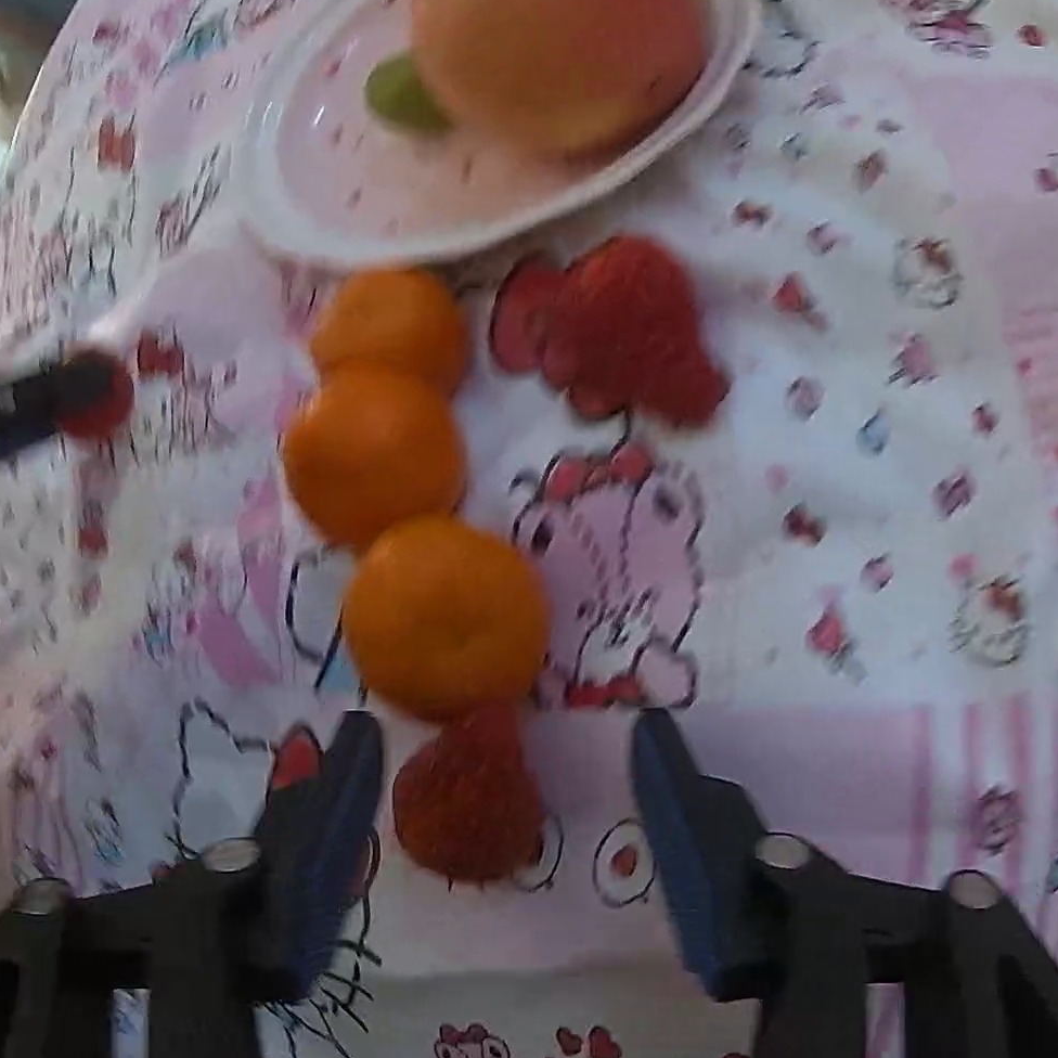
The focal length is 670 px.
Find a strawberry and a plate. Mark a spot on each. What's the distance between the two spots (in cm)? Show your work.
Strawberry: at (467, 801), depth: about 12.0 cm
Plate: at (317, 195), depth: about 21.4 cm
Gap in the image plane: about 19.0 cm
Depth gap = 21.4 - 12.0 = 9.4 cm
Total distance = sqrt(gap in the image plane^2 + depth gap^2) = sqrt(19.0^2 + 9.4^2) = 21.2 cm
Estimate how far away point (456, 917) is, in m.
0.140
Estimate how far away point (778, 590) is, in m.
0.130
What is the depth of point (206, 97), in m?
0.253
